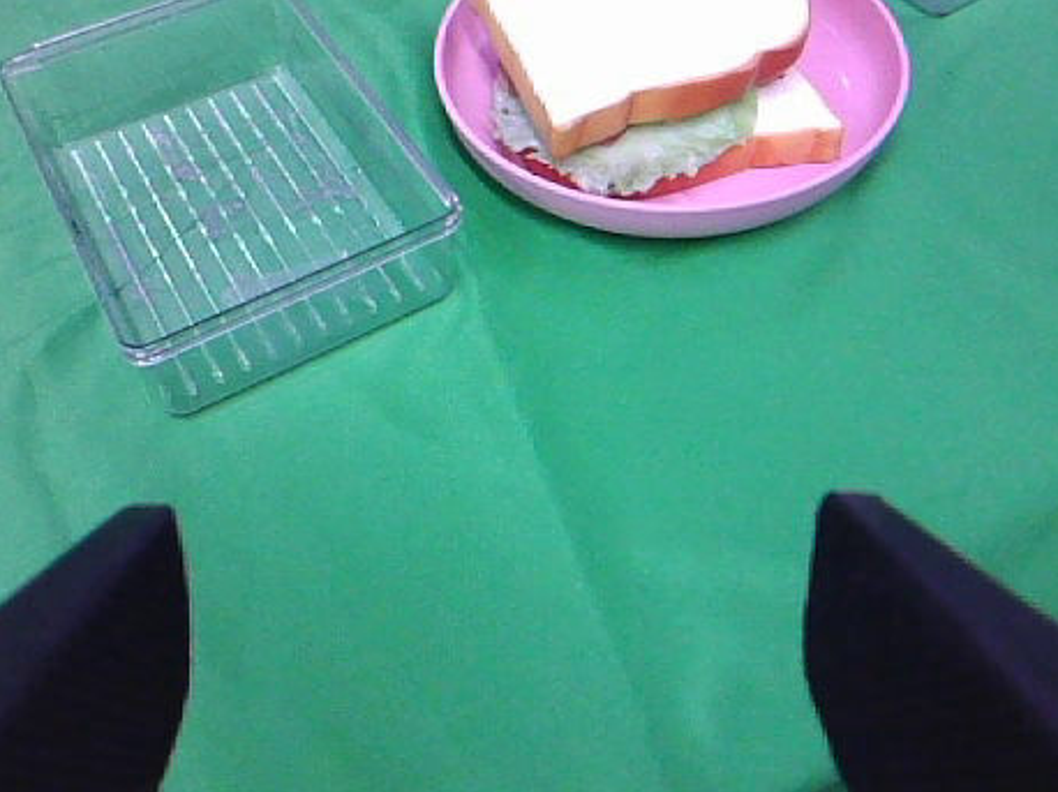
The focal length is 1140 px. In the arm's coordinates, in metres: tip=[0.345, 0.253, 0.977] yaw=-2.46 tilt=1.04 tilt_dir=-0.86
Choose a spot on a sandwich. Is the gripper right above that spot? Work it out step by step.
Sandwich: pixel (647, 8)
Where the gripper would land: below the picture
Error right in the picture ≈ 0.065 m
Error up in the picture ≈ 0.356 m
Picture right, in the arm's axes = (cos(yaw), sin(yaw)) = (cos(-2.46), sin(-2.46)) = (-0.777, -0.630)
Picture up, in the arm's axes = (-sin(yaw), cos(yaw)) = (0.630, -0.777)
Move = error right × picture right + error up × picture up = 0.065 × (-0.777, -0.630) + 0.356 × (0.630, -0.777) = (0.174, -0.318) m
Goal = tip + move = (0.345, 0.253) + (0.174, -0.318) = (0.519, -0.065) m
Distance to move = √(0.174² + (-0.318)²) = 0.362 m
Lined up (within 0.02 m)? 0.362 ≥ 0.02, so no
